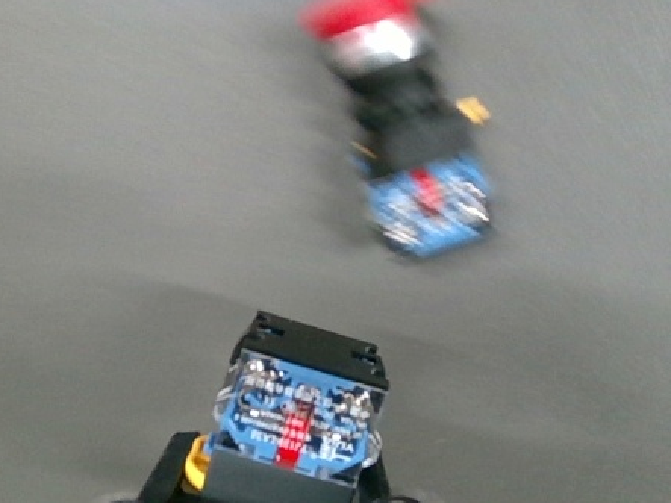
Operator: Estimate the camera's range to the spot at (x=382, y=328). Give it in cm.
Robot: Around 21.2 cm
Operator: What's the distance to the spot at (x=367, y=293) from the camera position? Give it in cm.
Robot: Around 20.9 cm
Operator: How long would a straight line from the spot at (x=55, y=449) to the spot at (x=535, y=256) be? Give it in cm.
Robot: Around 19.5 cm
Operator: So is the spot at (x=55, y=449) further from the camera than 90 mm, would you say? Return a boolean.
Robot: True
